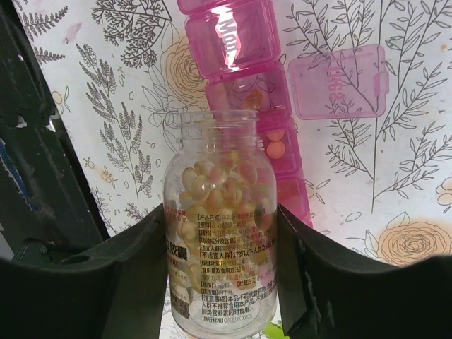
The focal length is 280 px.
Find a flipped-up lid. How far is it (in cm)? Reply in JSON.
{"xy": [341, 84], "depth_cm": 14.0}
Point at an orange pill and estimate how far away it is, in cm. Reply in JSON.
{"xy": [275, 148], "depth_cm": 14.2}
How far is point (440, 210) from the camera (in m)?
0.158
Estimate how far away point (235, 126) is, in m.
0.110
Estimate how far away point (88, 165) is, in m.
0.210
